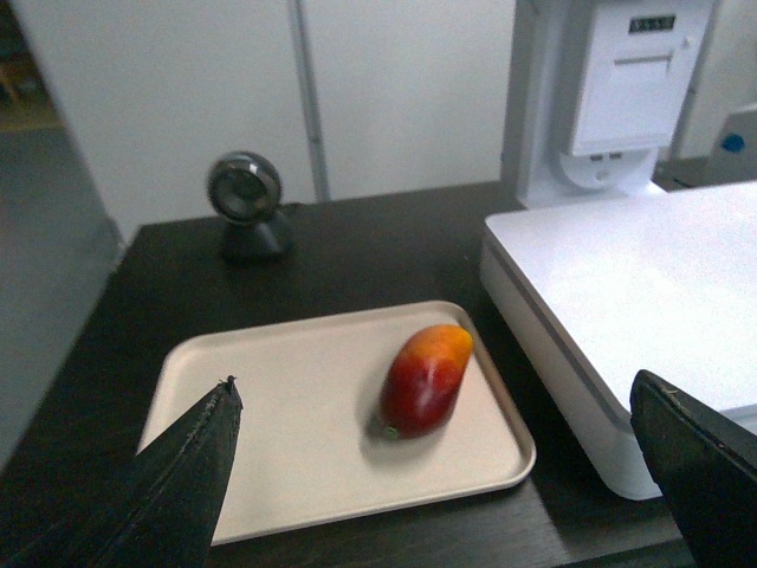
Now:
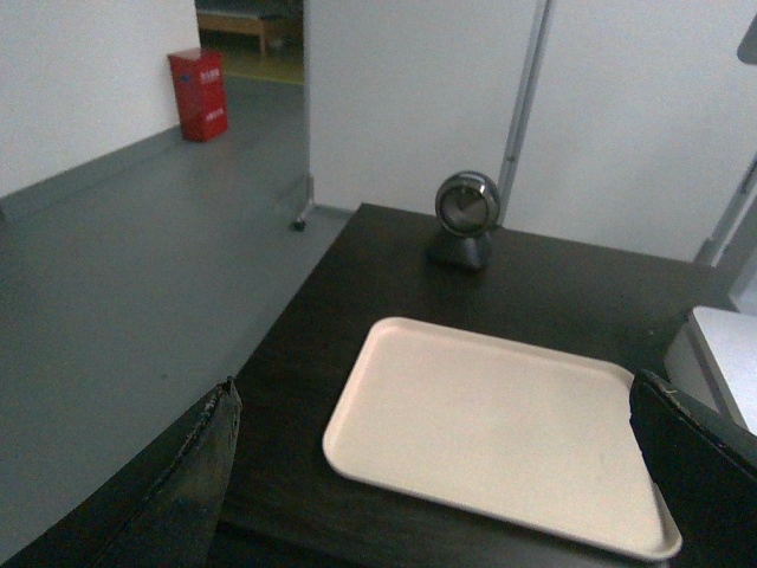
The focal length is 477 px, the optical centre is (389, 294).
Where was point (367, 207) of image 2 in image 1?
[146, 229]
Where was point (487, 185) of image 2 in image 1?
[257, 163]
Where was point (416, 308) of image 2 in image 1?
[221, 319]
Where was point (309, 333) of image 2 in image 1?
[93, 395]
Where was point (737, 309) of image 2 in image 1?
[525, 207]
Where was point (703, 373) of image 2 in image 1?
[510, 278]
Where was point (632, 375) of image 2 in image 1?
[458, 306]
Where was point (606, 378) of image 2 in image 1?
[433, 317]
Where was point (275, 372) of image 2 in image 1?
[53, 461]
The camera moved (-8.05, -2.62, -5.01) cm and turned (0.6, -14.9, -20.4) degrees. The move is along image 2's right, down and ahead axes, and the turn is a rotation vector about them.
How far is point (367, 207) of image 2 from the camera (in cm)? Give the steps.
Same point in image 1: (146, 229)
Lens distortion: small
Corrected for the turn = (146, 229) rotated by (-0.6, 14.9, 20.4) degrees = (317, 186)
Parallax in x = 317 - 367 = -50 px
Pixels from centre = 317 - 389 = -72 px
Depth = (focal length * move right - pixels from centre * move ahead) / parallax = (477 * (-8.05) - (-72) * (-5.01)) / (-50) = (-3839.85 - 360.72) / (-50) = -4200.57 / (-50) = 84.0 cm
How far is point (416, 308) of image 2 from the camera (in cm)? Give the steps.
Same point in image 1: (221, 319)
Lens distortion: small
Corrected for the turn = (221, 319) rotated by (-0.6, 14.9, 20.4) degrees = (350, 287)
Parallax in x = 350 - 416 = -66 px
Pixels from centre = 350 - 389 = -39 px
Depth = (focal length * move right - pixels from centre * move ahead) / parallax = (477 * (-8.05) - (-39) * (-5.01)) / (-66) = (-3839.85 - 195.39) / (-66) = -4035.24 / (-66) = 61.1 cm
